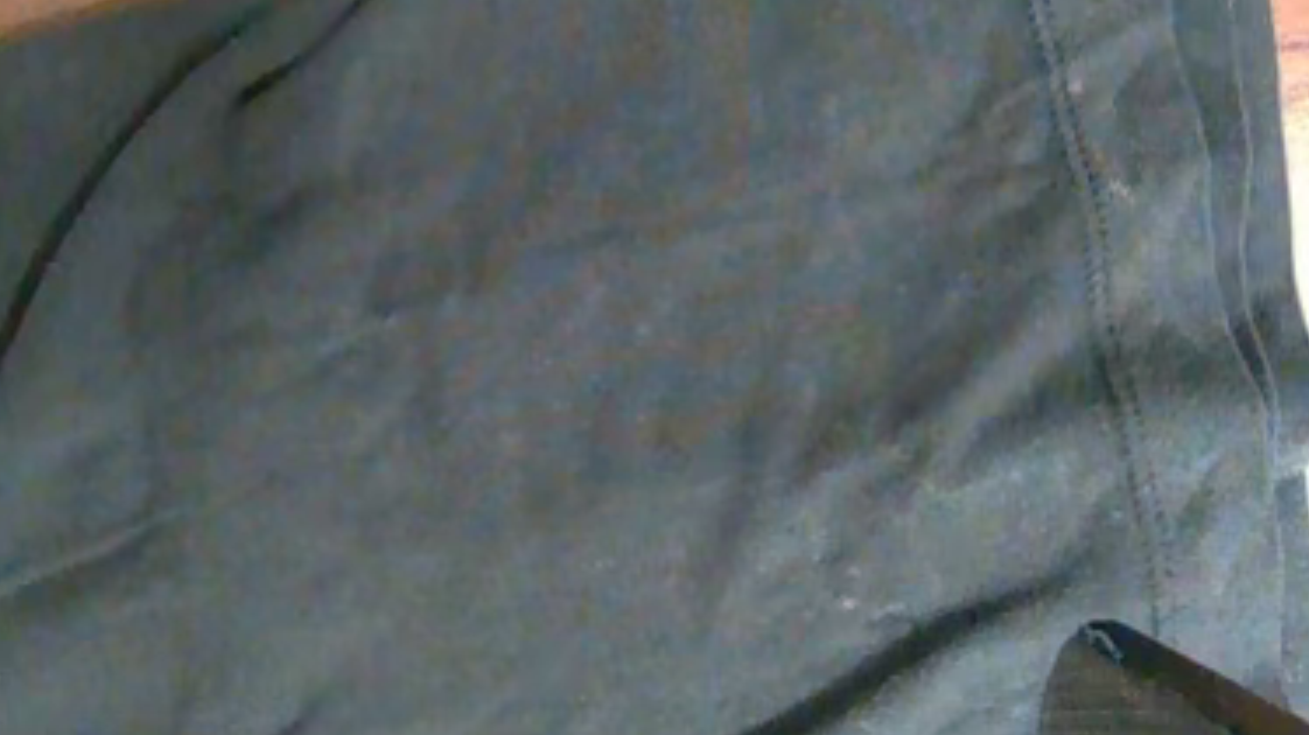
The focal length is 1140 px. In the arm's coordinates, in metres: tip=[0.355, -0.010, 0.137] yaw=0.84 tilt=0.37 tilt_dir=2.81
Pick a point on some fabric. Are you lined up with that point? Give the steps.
Fabric: at (530, 348)
Where the gripper would land: (621, 363)
Gap right in the picture ≈ -0.019 m
Gap up in the picture ≈ 0.003 m
Picture right, in the arm's axes = (cos(yaw), sin(yaw)) = (cos(0.84), sin(0.84)) = (0.667, 0.745)
Picture up, in the arm's axes = (-sin(yaw), cos(yaw)) = (-0.745, 0.667)
Move = gap right · picture right + gap up · picture up = -0.019 · (0.667, 0.745) + 0.003 · (-0.745, 0.667) = (-0.015, -0.012) m
New position = tip + move = (0.355, -0.010) + (-0.015, -0.012) = (0.340, -0.022) m
Length of the move = √((-0.015)² + (-0.012)²) = 0.019 m
Lined up (within 0.02 m)? 0.019 < 0.02, so yes
